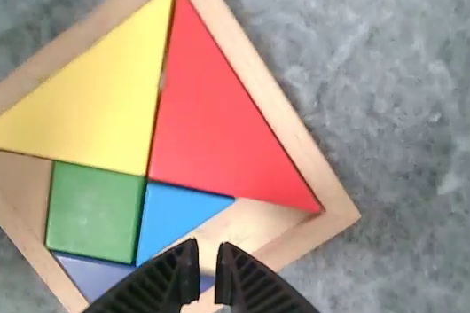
Measure the width of the green square from the image. In inches, please. Format: JSON
=> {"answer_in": 1.4}
Tell me the distance between the red triangle seen at (212, 128) and the green square seen at (94, 211). In inches, please. Format: JSON
=> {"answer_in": 2.2}
